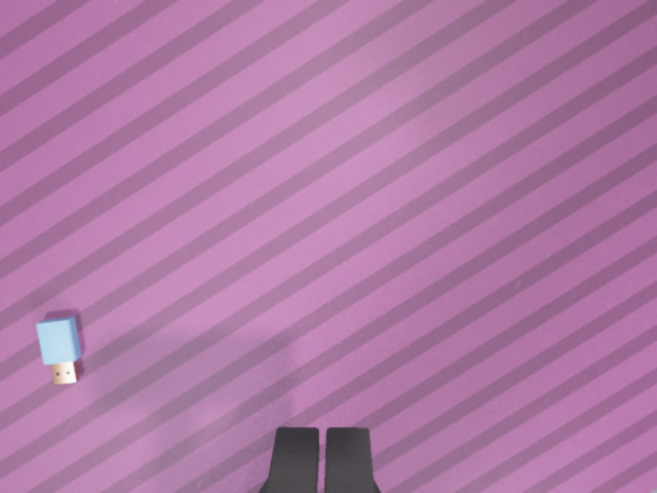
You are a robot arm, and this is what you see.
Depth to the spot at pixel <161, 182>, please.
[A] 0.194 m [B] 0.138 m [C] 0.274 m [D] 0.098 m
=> C
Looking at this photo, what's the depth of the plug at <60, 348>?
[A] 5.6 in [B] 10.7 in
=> B
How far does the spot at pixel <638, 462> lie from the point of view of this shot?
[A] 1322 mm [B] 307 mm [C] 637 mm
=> B
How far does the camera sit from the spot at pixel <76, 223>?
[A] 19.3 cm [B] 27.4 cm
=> B
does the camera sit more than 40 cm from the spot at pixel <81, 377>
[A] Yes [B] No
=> B
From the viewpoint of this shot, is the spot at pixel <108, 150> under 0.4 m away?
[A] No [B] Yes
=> B
